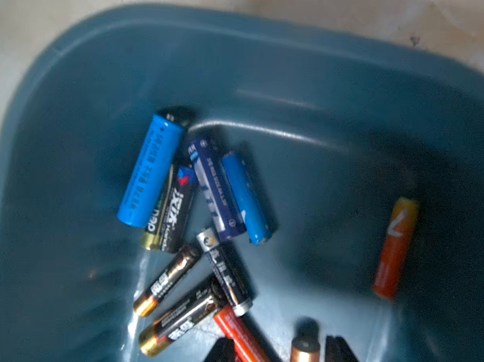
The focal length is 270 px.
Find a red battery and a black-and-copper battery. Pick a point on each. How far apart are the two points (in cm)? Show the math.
Red battery: at (234, 329), depth ≈ 13.5 cm
Black-and-copper battery: at (189, 254), depth ≈ 13.6 cm
Gap in the image plane ≈ 4.2 cm
Depth gap = 13.6 − 13.5 = 0.1 cm
Total distance = √(gap in the image plane² + depth gap²) = √(4.2² + 0.1²) = 4.2 cm
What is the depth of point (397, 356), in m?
0.129
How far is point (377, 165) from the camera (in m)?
0.125
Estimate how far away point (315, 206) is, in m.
0.130
